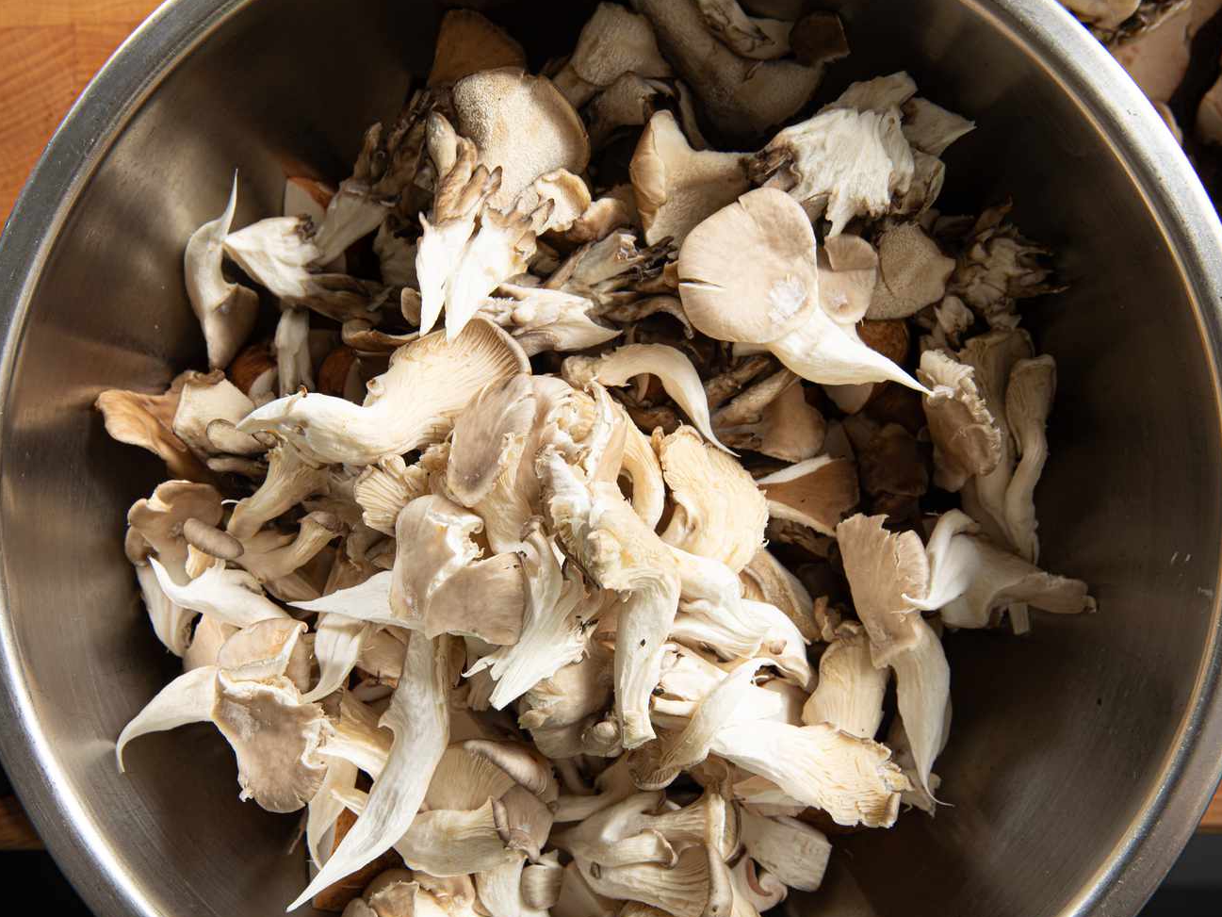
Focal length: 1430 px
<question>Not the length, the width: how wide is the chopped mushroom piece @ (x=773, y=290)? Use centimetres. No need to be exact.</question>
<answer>Approx. 3 centimeters</answer>
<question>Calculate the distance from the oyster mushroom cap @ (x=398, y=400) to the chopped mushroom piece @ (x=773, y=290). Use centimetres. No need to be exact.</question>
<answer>Approx. 10 centimeters</answer>
